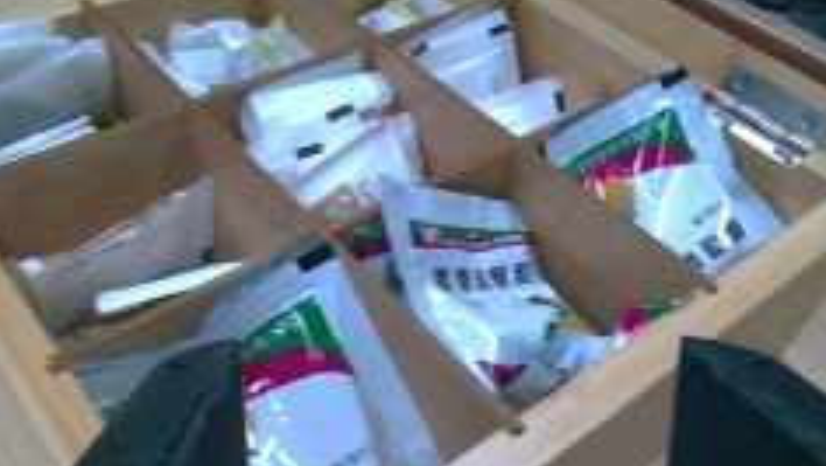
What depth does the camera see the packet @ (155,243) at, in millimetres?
230 millimetres
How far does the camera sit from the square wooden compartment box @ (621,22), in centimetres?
27.1 centimetres
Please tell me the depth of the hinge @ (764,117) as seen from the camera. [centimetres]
24.3 centimetres
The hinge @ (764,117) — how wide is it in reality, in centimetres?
1.9 centimetres
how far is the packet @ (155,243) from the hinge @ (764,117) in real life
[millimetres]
196 millimetres
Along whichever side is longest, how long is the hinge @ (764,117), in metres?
0.037 metres
